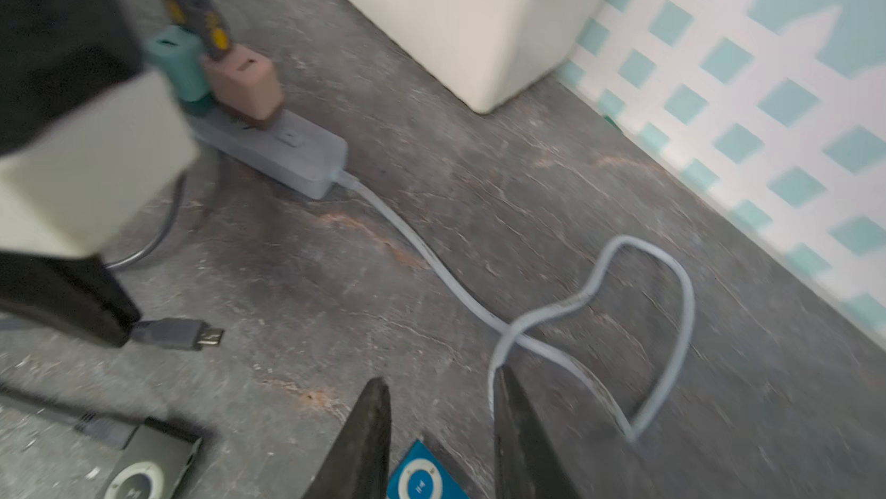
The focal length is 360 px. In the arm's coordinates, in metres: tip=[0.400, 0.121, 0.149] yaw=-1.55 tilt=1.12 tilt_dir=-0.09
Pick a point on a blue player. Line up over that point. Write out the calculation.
Blue player: at (427, 493)
Spot straight below the gripper: (384, 449)
Gap right in the image ≈ 0.023 m
Gap up in the image ≈ -0.018 m
Image right, in the arm's axes = (cos(yaw), sin(yaw)) = (cos(-1.55), sin(-1.55)) = (0.021, -1.000)
Image up, in the arm's axes = (-sin(yaw), cos(yaw)) = (1.000, 0.021)
Move = gap right · image right + gap up · image up = 0.023 · (0.021, -1.000) + (-0.018) · (1.000, 0.021) = (-0.018, -0.023) m
Goal = tip + move = (0.400, 0.121) + (-0.018, -0.023) = (0.382, 0.098) m
Distance to move = √((-0.018)² + (-0.023)²) = 0.029 m
Lined up already (within 0.02 m)? 0.029 ≥ 0.02, so no
